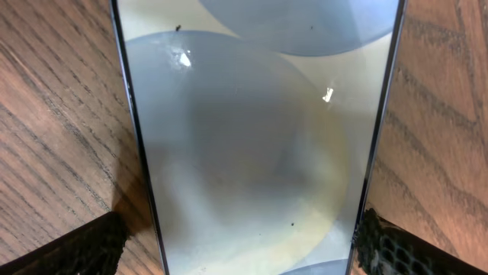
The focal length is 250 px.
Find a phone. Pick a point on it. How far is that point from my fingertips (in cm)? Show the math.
Where the fingertips would meet: pixel (242, 225), depth ≈ 9.5 cm
Phone: pixel (258, 75), depth ≈ 7.7 cm
Ahead = object depth - fingertip depth = 7.7 - 9.5 = -1.8 cm
Right of the fingertips ≈ 0.5 cm
Down from the fingertips ≈ -5.3 cm
Distance = √(ahead² + right² + down²) = √((-1.8)² + 0.5² + (-5.3)²) = 5.6 cm
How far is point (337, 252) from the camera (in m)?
0.103
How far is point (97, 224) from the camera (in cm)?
8.0
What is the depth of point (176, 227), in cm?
9.7
